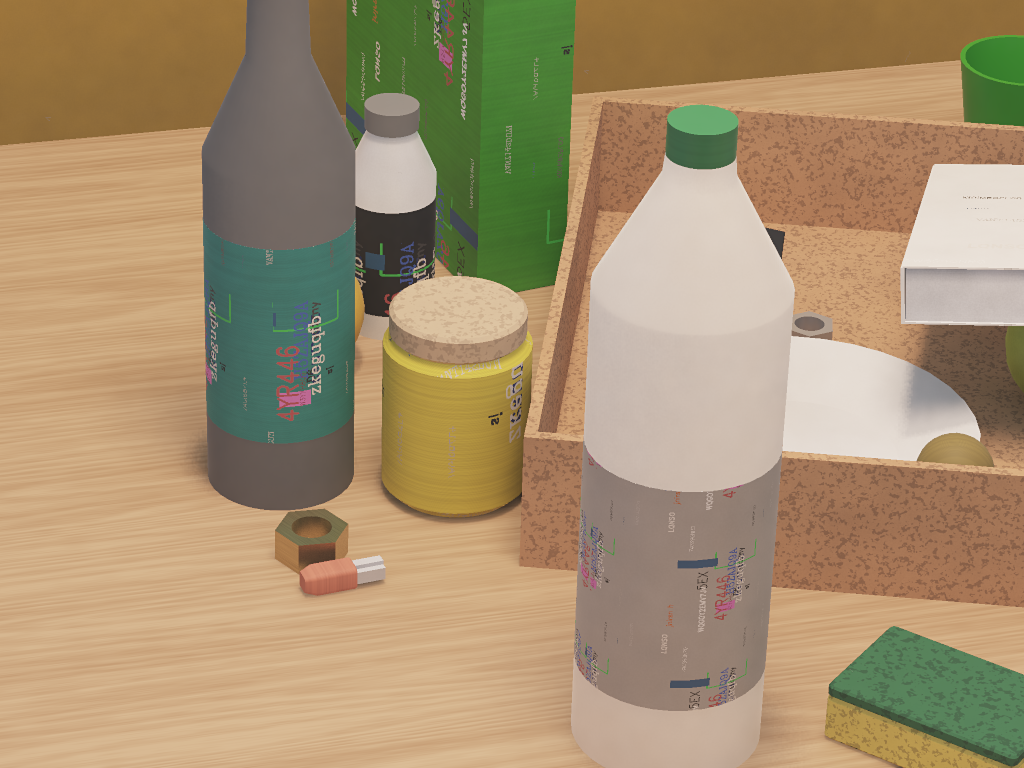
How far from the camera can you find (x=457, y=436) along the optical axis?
1.69 meters

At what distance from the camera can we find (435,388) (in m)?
1.68

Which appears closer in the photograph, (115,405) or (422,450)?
(422,450)

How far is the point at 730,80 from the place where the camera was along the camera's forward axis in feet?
7.52

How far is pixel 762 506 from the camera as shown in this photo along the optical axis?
1478 mm

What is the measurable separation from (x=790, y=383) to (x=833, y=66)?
528 mm

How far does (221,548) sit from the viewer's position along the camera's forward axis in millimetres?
1692

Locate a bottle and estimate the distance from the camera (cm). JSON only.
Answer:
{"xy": [681, 466], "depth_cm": 144.8}

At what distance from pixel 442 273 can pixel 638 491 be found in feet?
1.69

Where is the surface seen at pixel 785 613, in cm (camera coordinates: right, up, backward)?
(13.4, -11.3, -165.5)

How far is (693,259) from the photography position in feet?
4.64

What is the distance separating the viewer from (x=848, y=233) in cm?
200.7

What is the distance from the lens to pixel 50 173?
2.05 m

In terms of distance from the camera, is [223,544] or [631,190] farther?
[631,190]

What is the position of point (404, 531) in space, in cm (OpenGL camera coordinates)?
(-5.4, -7.5, -171.1)

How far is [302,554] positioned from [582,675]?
0.20m

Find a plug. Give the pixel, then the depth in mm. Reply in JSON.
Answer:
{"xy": [340, 575], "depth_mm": 1654}

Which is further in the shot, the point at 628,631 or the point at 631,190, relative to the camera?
the point at 631,190

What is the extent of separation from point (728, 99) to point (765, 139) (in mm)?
189
